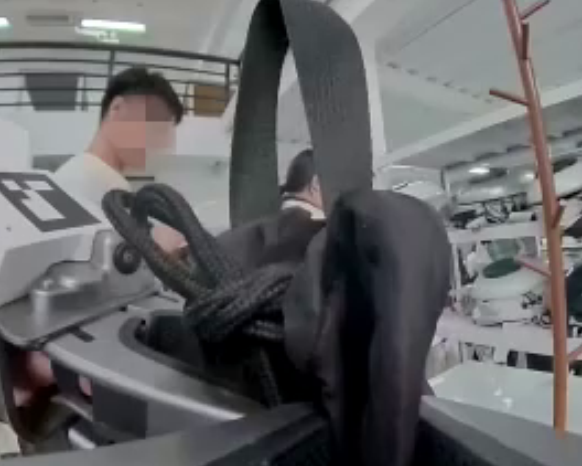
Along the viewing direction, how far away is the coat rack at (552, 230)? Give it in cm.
59.1 cm or so.
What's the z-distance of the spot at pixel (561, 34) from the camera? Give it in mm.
Roughly 1870 mm.
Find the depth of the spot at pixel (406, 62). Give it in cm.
Maybe 258.8 cm.
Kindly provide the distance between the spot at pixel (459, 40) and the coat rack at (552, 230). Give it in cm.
Approximately 233.5 cm.
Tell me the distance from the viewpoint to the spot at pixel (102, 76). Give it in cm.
376.9 cm from the camera.
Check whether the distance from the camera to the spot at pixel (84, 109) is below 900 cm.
yes
